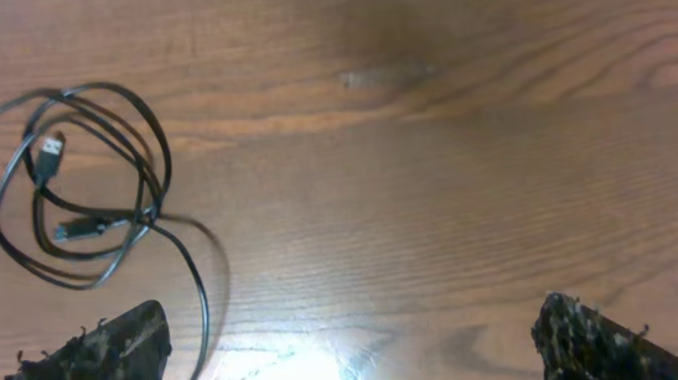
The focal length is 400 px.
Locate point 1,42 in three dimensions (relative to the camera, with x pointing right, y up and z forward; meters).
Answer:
(-0.307, 0.134, 0.368)

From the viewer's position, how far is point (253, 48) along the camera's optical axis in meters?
0.360

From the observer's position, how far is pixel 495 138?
0.345 metres

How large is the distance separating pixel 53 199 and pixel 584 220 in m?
0.459

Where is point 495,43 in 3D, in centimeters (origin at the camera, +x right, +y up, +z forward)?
(13.8, 12.8, 35.2)

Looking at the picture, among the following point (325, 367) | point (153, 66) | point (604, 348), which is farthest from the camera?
point (153, 66)

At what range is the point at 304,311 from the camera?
339 mm

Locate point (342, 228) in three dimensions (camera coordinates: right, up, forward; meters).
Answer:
(0.003, -0.033, 0.344)

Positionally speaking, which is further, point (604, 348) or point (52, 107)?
point (52, 107)

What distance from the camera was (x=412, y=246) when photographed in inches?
13.39

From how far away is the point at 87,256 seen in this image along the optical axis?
349 mm

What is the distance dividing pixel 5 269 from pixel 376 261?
0.324 meters

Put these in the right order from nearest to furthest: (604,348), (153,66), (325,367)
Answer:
(604,348), (325,367), (153,66)

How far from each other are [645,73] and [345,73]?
10.29 inches

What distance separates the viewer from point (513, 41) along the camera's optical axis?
1.154ft

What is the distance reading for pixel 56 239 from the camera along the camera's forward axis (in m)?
0.348

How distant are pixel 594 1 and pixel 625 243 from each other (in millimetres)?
213

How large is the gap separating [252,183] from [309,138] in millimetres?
63

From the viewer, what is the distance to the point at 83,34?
0.367m

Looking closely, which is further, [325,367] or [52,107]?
[52,107]

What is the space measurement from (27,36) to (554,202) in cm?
49.2

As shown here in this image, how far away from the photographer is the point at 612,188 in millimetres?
338

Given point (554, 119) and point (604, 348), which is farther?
point (554, 119)
